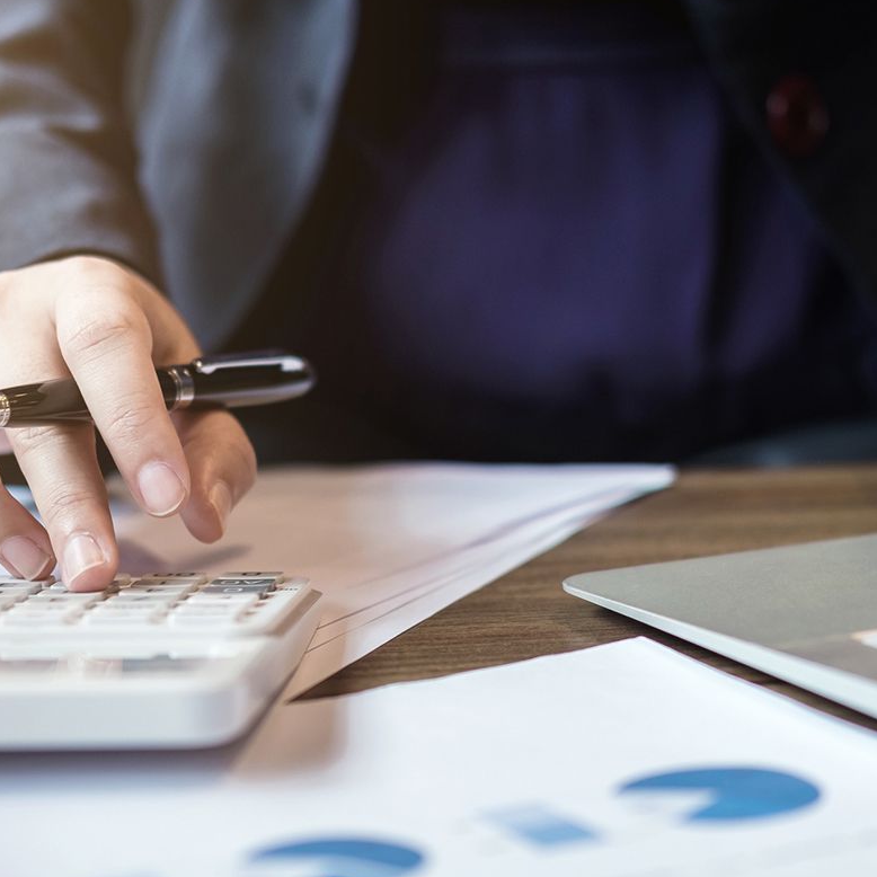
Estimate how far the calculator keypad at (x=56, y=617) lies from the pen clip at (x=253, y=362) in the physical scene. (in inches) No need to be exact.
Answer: About 9 inches
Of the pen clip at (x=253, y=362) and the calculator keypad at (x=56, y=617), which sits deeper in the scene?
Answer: The pen clip
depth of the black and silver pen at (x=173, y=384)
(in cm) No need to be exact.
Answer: About 71 centimetres
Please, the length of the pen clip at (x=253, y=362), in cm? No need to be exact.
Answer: About 5 centimetres
